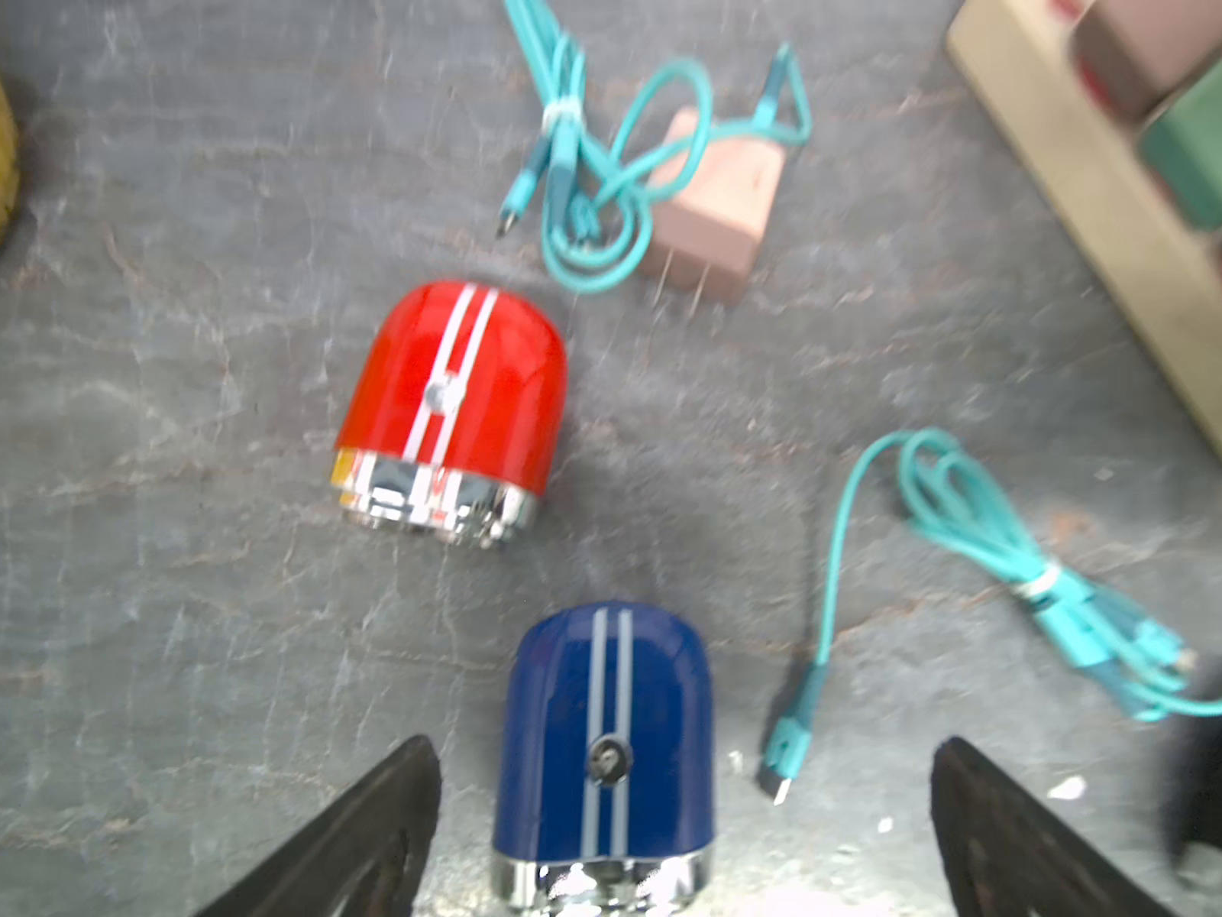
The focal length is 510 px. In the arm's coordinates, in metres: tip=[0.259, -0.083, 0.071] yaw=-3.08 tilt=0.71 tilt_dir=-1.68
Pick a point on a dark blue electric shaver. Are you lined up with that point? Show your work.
Dark blue electric shaver: at (605, 753)
Going straight down, the gripper lands at: (665, 708)
Offset right in the picture ≈ -0.016 m
Offset up in the picture ≈ -0.008 m
Picture right, in the arm's axes = (cos(yaw), sin(yaw)) = (cos(-3.08), sin(-3.08)) = (-0.998, -0.062)
Picture up, in the arm's axes = (-sin(yaw), cos(yaw)) = (0.062, -0.998)
Move = offset right × picture right + offset up × picture up = -0.016 × (-0.998, -0.062) + (-0.008) × (0.062, -0.998) = (0.015, 0.009) m
Target = tip + move = (0.259, -0.083) + (0.015, 0.009) = (0.274, -0.074) m
Distance to move = √(0.015² + 0.009²) = 0.017 m
Lined up (within 0.02 m)? 0.017 < 0.02, so yes
